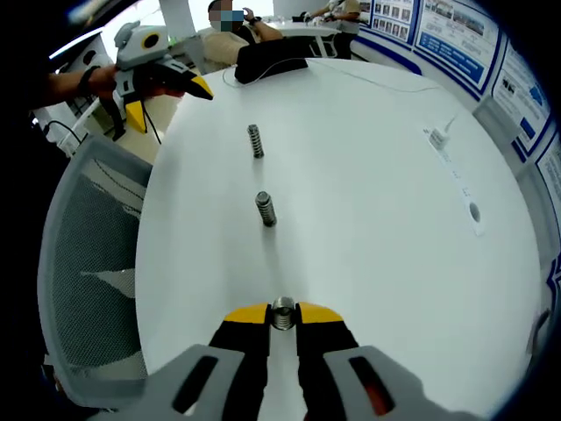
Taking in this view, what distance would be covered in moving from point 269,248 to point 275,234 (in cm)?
1.8

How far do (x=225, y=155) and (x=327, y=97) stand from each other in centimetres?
26.6

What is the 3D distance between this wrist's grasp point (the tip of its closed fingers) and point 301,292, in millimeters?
67

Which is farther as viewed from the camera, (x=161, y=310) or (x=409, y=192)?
(x=409, y=192)

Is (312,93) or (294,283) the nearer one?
(294,283)

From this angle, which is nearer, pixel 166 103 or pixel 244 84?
pixel 244 84

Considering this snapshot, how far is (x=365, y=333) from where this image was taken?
6.34 inches

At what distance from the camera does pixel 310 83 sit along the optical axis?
38.2 centimetres

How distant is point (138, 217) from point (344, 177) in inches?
14.59

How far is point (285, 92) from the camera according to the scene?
36.2 centimetres

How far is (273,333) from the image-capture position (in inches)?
6.64

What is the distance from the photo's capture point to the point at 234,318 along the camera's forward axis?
0.08m

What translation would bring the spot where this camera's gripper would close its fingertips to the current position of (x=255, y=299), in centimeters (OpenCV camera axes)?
(-3.5, 2.8, 6.1)

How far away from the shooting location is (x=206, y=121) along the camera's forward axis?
1.085 ft

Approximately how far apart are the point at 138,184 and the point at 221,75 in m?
0.46

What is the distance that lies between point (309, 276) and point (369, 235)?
89mm

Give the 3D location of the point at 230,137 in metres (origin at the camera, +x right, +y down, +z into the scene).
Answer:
(-0.097, -0.143, 0.298)

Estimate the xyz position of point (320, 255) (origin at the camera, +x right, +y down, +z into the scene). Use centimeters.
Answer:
(4.1, 4.4, 20.4)

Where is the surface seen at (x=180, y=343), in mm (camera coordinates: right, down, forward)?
(-128, 155, 160)

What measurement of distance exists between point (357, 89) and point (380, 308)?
0.48 m

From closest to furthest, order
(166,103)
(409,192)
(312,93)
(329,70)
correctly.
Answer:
(409,192)
(312,93)
(329,70)
(166,103)

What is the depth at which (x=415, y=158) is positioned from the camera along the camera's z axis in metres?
0.26

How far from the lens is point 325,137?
285mm

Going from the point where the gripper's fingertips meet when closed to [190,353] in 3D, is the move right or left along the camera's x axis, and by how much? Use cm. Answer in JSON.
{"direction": "left", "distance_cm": 3.9}

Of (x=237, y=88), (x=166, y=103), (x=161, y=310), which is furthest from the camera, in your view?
(x=166, y=103)

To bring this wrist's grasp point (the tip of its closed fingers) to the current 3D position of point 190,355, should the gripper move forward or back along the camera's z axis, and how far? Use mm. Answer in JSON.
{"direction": "back", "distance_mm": 79}

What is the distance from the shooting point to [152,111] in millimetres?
1963
